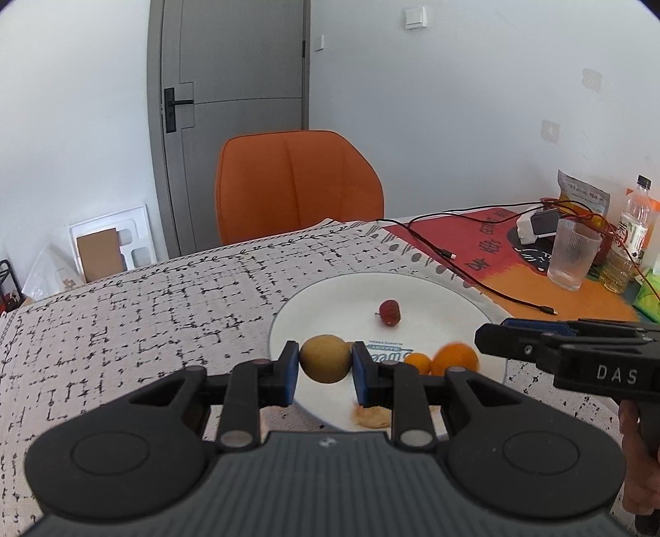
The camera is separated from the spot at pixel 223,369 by 25.7 cm.
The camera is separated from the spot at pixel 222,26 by 111.9 cm.
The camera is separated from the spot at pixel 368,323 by 31.1 cm.
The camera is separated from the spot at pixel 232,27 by 114.5 cm.
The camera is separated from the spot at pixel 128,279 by 38.5 cm.
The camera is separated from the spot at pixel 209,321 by 31.5 cm.
